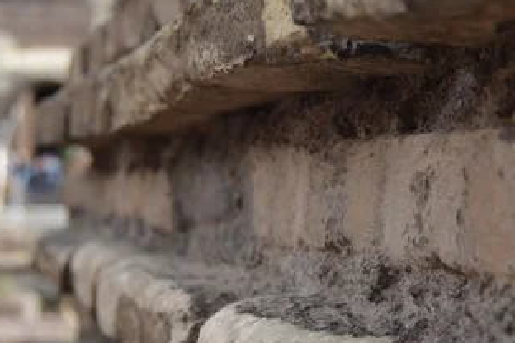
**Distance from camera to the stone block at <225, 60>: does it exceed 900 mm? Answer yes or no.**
yes

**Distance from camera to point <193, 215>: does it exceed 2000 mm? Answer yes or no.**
no

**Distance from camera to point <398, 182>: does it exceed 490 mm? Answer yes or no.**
yes

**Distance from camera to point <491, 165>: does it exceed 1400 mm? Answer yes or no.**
no

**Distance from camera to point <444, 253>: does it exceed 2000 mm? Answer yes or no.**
no

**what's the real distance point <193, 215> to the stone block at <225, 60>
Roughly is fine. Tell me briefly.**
roughly 421 mm

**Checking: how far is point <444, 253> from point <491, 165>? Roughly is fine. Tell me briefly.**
That's roughly 80 mm.

